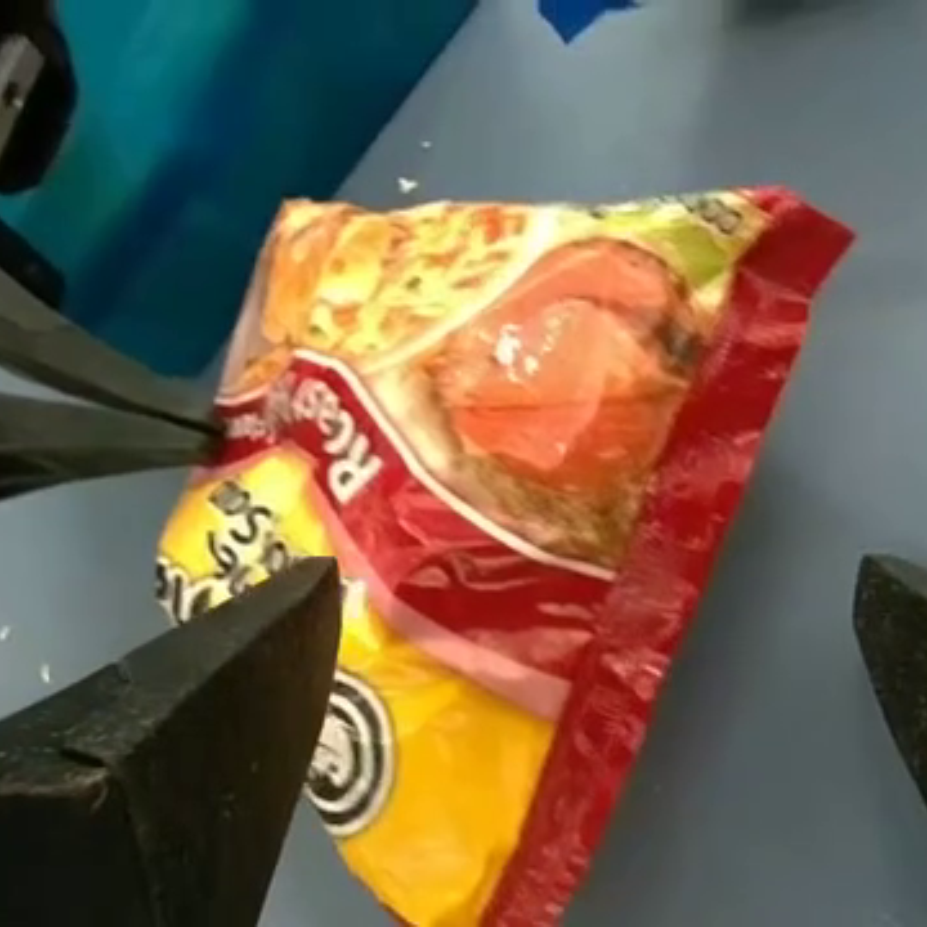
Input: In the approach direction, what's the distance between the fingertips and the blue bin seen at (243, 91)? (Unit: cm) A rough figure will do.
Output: Approx. 14 cm.
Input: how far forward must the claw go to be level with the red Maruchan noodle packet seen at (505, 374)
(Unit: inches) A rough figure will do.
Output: 1 in more.
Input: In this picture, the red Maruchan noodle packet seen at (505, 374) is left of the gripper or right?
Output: Confirmed: left.
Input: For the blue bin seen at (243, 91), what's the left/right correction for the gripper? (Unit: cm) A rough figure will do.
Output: Best guess: 9 cm left.
